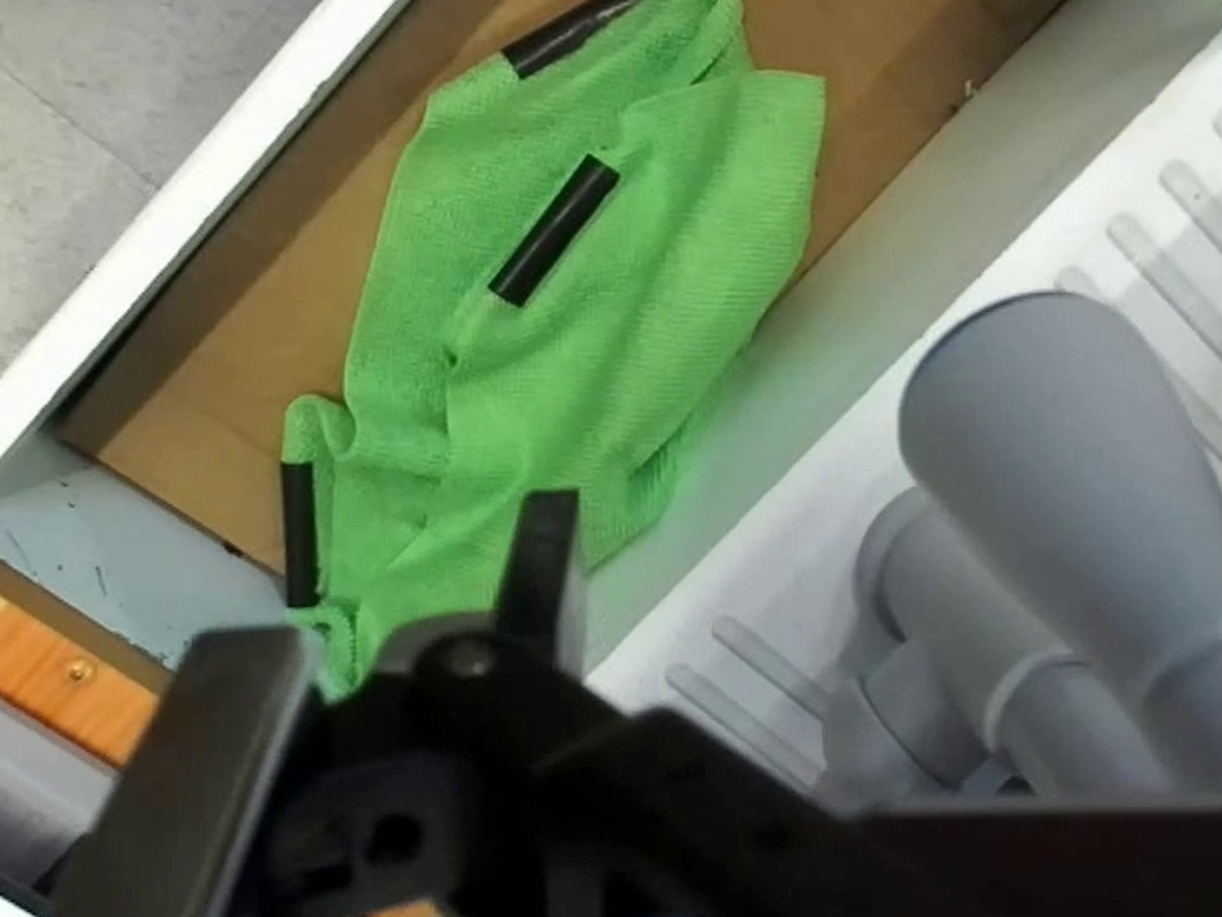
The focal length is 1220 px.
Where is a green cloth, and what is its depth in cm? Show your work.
Location: (515, 399)
Edges: (376, 251), (689, 422)
Apparent size = sqrt((689 - 376)^2 + (422 - 251)^2) = 357 px
Actual size ≈ 10.6 cm
Distance = focal length * actual size / apparent size = 1220 * 10.6 / 357 = 36.2 cm
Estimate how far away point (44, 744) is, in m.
0.298
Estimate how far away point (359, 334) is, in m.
0.370
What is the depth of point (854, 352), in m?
0.336
